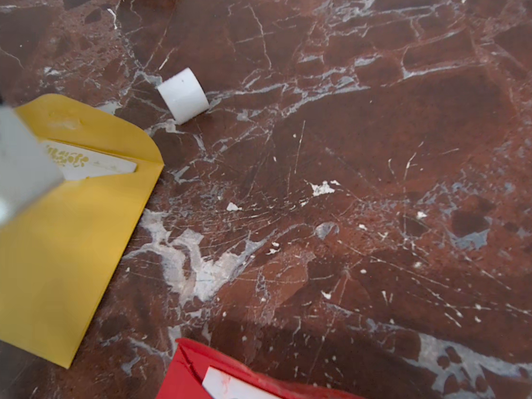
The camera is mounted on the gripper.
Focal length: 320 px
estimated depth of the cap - 188 mm
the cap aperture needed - 22 mm
